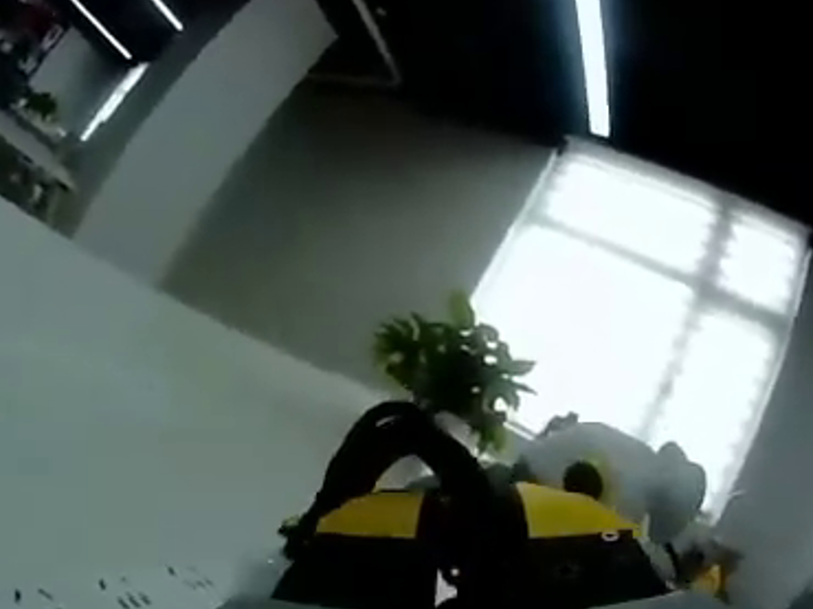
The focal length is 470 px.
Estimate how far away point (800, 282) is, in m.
2.233
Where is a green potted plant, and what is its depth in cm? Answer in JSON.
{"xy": [455, 368], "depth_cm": 95.3}
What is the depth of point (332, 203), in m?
2.965
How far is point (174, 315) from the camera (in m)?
0.809
